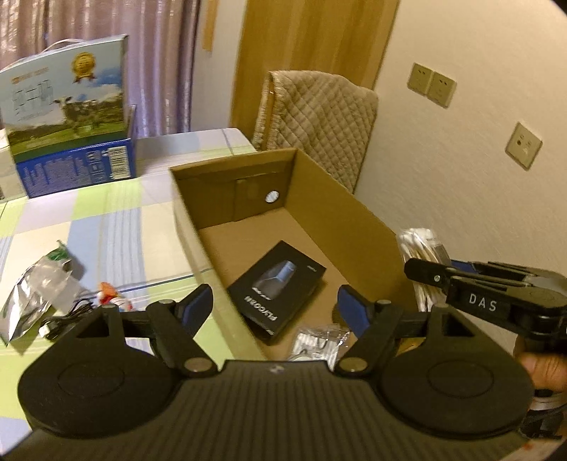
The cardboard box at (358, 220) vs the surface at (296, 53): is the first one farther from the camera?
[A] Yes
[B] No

[B] No

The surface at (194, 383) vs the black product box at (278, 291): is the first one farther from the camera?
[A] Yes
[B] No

[B] No

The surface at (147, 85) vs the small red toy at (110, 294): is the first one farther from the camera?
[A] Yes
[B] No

[A] Yes

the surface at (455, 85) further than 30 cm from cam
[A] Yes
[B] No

[A] Yes

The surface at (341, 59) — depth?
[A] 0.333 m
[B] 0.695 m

[B] 0.695 m

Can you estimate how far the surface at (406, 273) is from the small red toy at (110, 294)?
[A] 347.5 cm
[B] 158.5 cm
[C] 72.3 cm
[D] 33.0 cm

[D] 33.0 cm

